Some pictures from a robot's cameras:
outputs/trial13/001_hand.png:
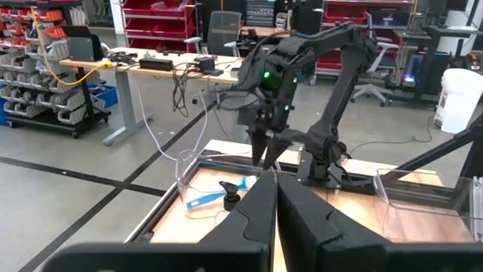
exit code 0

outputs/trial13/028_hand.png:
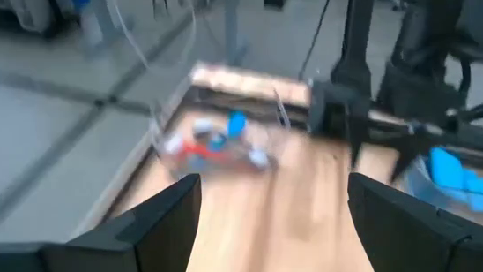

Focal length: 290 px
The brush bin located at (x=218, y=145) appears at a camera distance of 62 centimeters.
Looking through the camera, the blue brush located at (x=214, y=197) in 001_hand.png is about 75 centimeters away.
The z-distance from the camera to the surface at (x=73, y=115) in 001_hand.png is 280 centimeters.
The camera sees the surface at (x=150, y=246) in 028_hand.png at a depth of 6 centimeters.
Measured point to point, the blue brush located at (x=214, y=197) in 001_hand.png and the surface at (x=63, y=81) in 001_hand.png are 233 centimeters apart.
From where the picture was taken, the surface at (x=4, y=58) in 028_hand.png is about 240 centimeters away.
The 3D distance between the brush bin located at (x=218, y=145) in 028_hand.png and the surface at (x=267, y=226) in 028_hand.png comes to 20 centimeters.
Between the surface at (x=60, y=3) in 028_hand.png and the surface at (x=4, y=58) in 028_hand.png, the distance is 68 centimeters.
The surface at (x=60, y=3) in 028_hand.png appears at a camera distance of 262 centimeters.
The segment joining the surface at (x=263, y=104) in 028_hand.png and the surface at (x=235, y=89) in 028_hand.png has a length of 10 centimeters.
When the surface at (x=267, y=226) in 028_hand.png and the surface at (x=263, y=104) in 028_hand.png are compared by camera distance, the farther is the surface at (x=263, y=104) in 028_hand.png.
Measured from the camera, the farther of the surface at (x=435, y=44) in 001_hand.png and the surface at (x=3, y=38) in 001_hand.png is the surface at (x=435, y=44) in 001_hand.png.
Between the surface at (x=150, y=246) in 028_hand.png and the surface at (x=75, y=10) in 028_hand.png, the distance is 342 centimeters.
